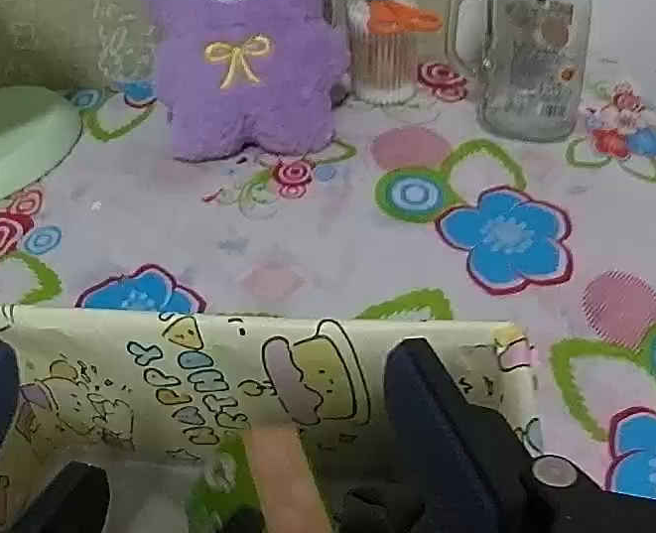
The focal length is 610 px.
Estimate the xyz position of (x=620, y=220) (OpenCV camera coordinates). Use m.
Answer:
(0.188, -0.023, 0.356)

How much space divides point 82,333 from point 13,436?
0.065 m

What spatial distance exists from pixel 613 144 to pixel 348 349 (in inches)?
13.01

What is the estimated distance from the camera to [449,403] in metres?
0.103

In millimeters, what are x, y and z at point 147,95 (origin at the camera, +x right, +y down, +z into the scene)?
(-154, -147, 496)

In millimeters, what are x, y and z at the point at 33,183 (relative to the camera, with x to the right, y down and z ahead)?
(-217, -59, 413)

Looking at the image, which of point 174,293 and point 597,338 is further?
point 174,293

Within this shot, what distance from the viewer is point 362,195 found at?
0.386 meters

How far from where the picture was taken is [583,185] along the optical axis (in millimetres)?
383

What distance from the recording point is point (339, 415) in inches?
7.95

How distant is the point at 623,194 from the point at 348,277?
0.651 feet

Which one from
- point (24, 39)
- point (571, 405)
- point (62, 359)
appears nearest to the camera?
point (62, 359)

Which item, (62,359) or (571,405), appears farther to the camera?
(571,405)

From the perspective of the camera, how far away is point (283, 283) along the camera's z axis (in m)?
0.335

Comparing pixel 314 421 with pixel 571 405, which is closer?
pixel 314 421

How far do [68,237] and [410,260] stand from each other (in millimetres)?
213

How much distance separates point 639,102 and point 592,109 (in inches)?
2.02

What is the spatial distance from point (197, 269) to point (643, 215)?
11.10 inches

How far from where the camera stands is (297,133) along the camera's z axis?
40.7 cm

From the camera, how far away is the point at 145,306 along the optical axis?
323 millimetres

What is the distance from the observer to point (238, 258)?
0.350m

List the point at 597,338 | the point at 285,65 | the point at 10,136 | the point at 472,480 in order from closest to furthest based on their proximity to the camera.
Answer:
the point at 472,480 → the point at 597,338 → the point at 285,65 → the point at 10,136

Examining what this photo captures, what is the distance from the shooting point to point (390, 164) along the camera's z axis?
16.05 inches
